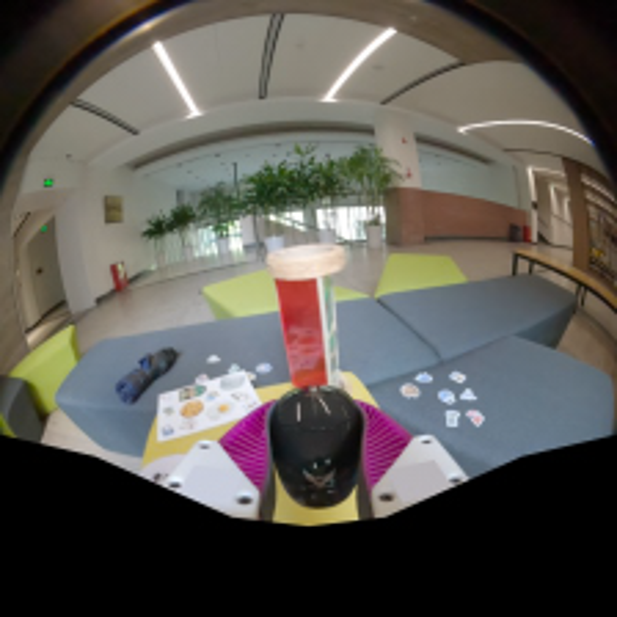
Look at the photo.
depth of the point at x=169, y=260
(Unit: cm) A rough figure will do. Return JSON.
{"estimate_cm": 562}

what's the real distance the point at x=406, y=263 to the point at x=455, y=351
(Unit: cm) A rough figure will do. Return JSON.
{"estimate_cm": 98}

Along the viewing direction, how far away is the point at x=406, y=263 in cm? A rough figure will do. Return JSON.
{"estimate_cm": 142}

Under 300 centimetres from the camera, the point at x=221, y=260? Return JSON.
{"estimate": false}

